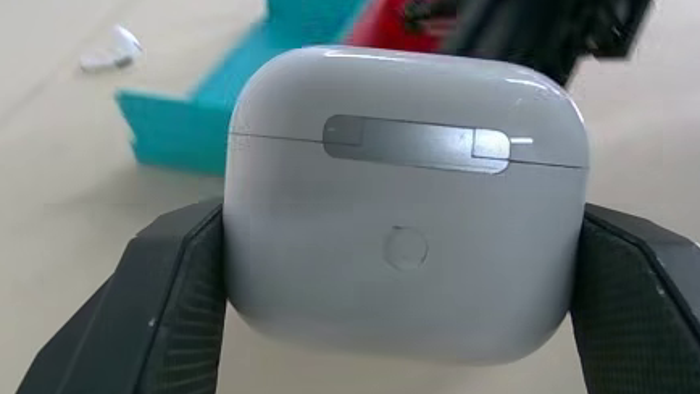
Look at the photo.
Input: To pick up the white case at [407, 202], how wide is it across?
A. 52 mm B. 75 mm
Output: A. 52 mm
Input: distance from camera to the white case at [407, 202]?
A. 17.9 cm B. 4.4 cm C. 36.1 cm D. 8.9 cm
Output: D. 8.9 cm
